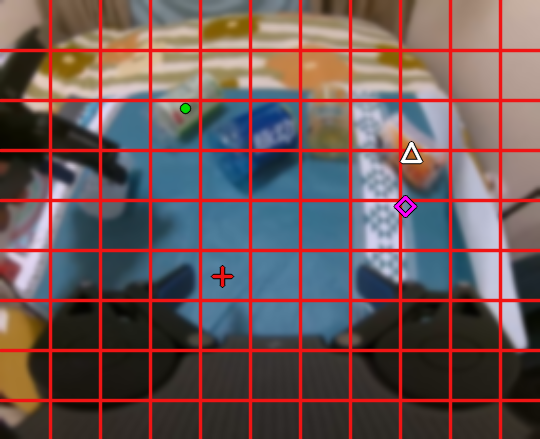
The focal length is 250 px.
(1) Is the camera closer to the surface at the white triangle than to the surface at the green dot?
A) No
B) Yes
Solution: B) Yes
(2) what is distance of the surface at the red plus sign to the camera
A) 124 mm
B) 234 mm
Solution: B) 234 mm
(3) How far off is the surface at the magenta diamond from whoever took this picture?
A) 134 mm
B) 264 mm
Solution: B) 264 mm
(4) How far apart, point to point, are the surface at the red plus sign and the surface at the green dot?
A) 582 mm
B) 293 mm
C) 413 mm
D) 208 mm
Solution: D) 208 mm
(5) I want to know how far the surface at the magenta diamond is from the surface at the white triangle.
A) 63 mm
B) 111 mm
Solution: A) 63 mm
